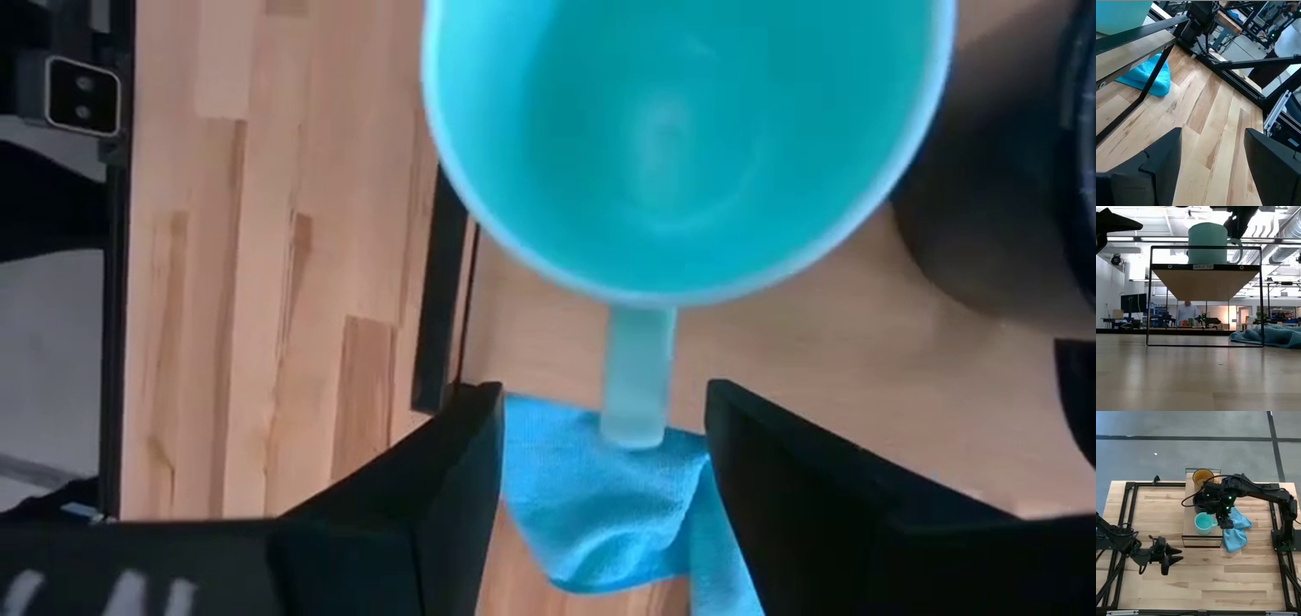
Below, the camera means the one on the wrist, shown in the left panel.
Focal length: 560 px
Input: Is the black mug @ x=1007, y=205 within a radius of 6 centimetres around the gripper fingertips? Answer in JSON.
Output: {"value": false}
